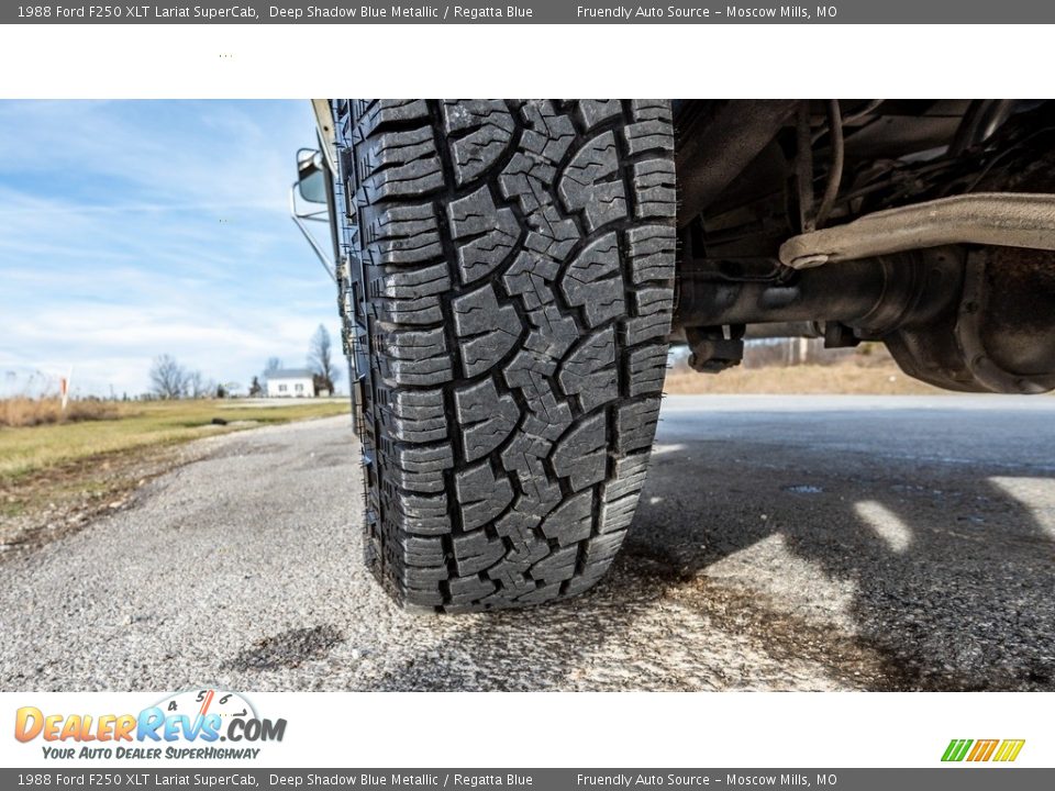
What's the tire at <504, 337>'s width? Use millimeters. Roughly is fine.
250 mm
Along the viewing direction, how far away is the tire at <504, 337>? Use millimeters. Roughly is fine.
484 mm
